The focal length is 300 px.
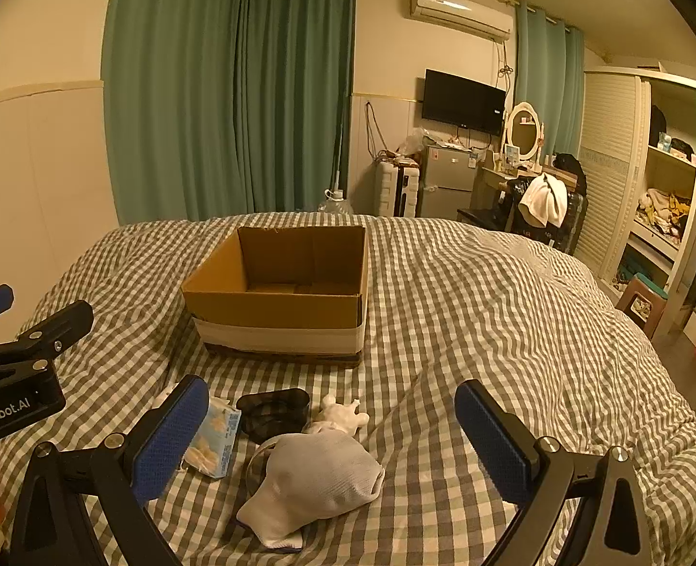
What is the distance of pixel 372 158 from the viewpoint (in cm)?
204.8

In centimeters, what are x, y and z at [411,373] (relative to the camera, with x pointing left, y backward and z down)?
(-7.7, -33.4, 10.7)

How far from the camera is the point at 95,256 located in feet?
1.648

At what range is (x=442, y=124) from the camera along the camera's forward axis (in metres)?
1.895

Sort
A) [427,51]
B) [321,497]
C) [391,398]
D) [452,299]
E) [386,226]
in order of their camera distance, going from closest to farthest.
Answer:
[321,497], [391,398], [452,299], [386,226], [427,51]

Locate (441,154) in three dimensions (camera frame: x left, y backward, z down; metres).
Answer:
(-0.661, -1.836, -0.892)

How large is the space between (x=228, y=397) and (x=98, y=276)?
0.439 metres

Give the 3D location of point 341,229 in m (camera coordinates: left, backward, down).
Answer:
(0.010, -0.459, -0.085)

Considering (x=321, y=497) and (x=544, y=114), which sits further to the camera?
(x=544, y=114)

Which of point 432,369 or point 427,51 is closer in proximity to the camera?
point 432,369

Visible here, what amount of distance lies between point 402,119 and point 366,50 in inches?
23.50

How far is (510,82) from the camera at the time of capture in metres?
1.641

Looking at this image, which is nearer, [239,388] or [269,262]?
[239,388]

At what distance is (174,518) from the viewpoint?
0.169m

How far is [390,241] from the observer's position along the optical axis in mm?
631

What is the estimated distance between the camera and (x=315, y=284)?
1.634ft

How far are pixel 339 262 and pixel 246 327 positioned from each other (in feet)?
0.670

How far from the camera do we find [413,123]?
74.94 inches

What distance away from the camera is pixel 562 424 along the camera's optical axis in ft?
0.767

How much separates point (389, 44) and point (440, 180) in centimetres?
109.9

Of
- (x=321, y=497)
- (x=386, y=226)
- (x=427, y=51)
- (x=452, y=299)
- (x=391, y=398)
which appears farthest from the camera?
(x=427, y=51)

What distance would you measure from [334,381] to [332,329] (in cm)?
6.5

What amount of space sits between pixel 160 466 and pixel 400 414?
0.258m
